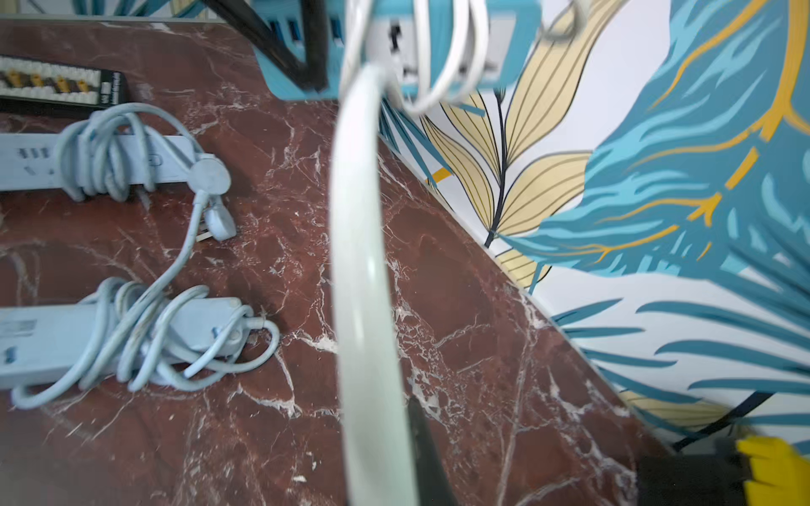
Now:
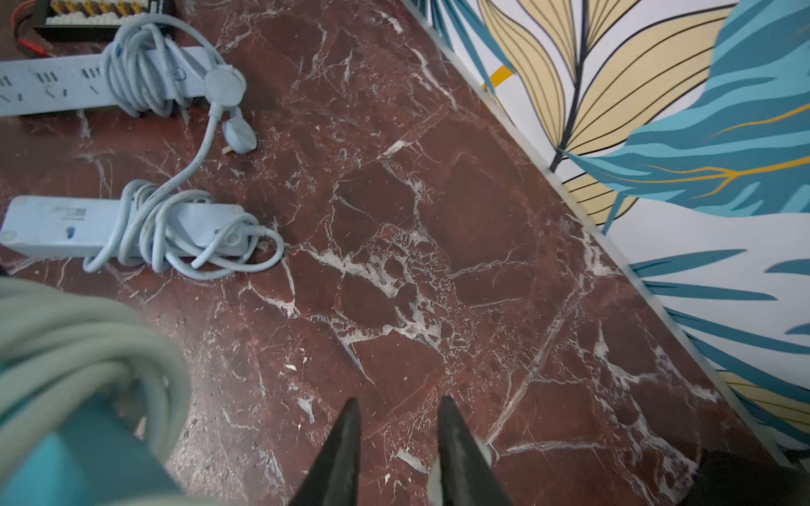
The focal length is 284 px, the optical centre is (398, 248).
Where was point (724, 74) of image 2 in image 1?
[592, 188]
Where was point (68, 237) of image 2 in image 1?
[8, 361]
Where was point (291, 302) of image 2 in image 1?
[291, 400]
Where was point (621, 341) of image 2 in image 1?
[564, 381]
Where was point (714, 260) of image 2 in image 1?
[605, 307]
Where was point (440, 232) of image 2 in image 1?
[420, 306]
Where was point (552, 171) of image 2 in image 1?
[487, 247]
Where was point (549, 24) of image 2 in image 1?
[478, 144]
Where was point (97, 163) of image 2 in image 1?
[14, 257]
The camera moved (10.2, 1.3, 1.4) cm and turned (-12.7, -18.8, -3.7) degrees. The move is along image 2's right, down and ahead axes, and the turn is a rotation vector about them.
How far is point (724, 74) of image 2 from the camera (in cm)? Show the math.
Match in image 1: (592, 188)
Lens distortion: small, but non-square pixels can throw off triangulation
Depth ≈ 25.0 cm
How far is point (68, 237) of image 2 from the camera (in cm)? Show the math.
Match in image 1: (8, 361)
Lens distortion: small
With the camera's turn undone = (8, 361) rotated by (12.7, 18.8, 3.7) degrees = (205, 257)
Disparity in x = 205 - 68 = 137 px
Pixels from centre = 205 - 398 = -193 px
Depth = (focal length · move right - pixels from centre · move ahead) / disparity = (284 · 10.2 - (-193) · 1.4) / 137 = (2896.8 - (-270.2)) / 137 = 3167 / 137 = 23.1 cm
